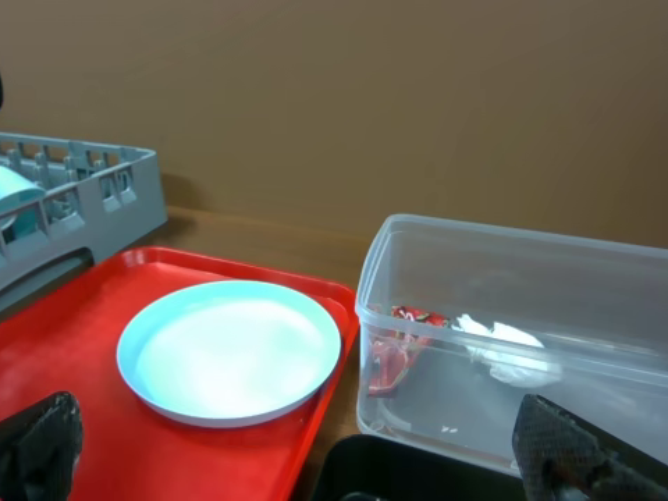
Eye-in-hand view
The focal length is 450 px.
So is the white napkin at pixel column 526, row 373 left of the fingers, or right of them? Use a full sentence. In the photo, the white napkin at pixel column 526, row 373 is found to the right of the gripper.
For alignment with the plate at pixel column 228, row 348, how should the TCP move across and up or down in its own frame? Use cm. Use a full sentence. The in-plane displacement from the gripper axis to the plate at pixel column 228, row 348 amounts to 6.2 centimeters to the left and 17.2 centimeters down.
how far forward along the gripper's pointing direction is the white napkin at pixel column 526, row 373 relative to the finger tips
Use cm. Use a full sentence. The approach-axis offset between the TCP and the white napkin at pixel column 526, row 373 is 13.3 centimeters.
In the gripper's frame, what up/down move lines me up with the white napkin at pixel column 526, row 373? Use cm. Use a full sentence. The gripper's vertical error to the white napkin at pixel column 526, row 373, expressed in its own frame, is 10.0 centimeters down.
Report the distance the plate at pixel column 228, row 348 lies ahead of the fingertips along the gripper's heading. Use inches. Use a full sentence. The gripper's remaining advance to be level with the plate at pixel column 228, row 348 is 9.9 inches.
